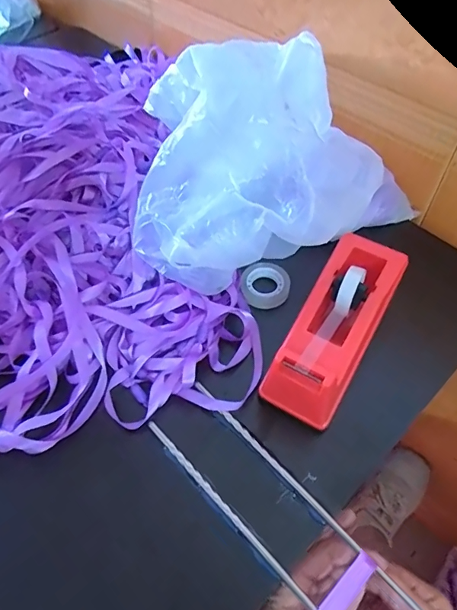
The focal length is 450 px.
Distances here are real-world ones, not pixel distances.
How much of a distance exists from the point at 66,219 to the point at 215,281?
146 mm

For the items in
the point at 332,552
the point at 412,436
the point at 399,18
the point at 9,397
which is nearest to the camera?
the point at 332,552

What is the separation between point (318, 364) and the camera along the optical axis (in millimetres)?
317

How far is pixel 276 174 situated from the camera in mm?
331

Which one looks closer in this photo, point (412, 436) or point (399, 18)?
point (399, 18)

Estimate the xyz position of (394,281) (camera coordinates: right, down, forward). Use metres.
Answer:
(0.133, -0.019, 0.359)

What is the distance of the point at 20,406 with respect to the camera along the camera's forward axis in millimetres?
366

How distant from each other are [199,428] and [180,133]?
0.756 feet

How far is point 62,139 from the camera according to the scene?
43.6 cm

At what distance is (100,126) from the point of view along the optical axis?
1.485 ft

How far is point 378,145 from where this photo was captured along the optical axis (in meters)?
0.478

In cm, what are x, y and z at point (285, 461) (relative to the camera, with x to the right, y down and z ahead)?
(4.4, 12.0, 34.3)

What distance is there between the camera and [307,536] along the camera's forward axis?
316 mm

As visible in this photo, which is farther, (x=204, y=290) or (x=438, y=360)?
(x=438, y=360)

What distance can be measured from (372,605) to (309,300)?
244 mm

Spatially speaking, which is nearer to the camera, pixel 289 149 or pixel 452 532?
pixel 289 149

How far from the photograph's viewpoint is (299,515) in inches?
12.65

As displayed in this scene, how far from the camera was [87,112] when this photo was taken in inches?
18.00

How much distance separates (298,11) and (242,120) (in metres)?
0.254

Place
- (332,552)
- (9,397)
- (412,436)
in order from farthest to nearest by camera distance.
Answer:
(412,436) → (9,397) → (332,552)

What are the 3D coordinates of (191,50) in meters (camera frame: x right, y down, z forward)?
(-0.028, -0.190, 0.333)

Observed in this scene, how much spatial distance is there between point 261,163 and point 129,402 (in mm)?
218

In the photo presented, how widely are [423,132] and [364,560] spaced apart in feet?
1.257
